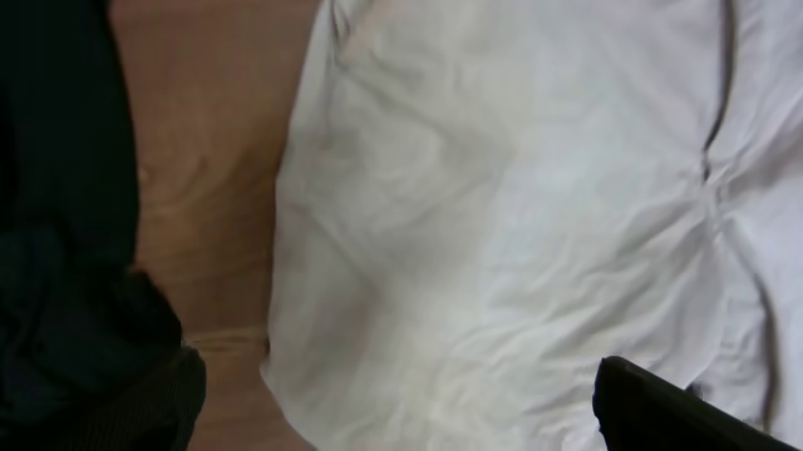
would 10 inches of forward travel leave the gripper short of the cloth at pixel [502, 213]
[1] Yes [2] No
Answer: 2
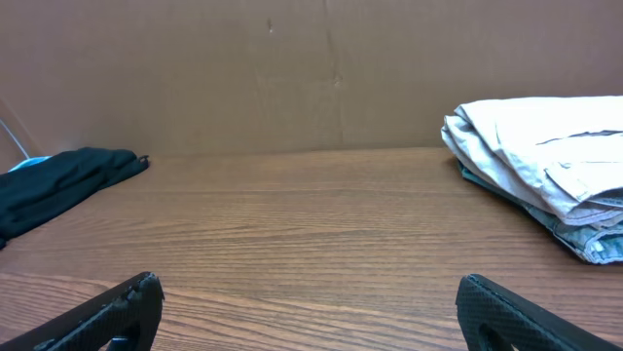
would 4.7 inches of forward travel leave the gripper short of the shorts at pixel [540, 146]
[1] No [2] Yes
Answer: 2
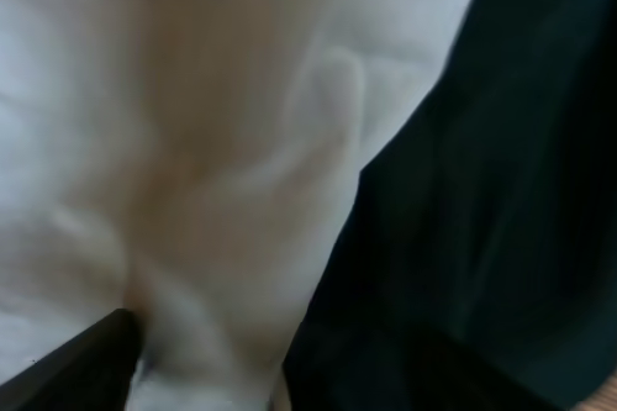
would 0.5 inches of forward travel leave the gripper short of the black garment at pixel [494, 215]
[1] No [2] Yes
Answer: 2
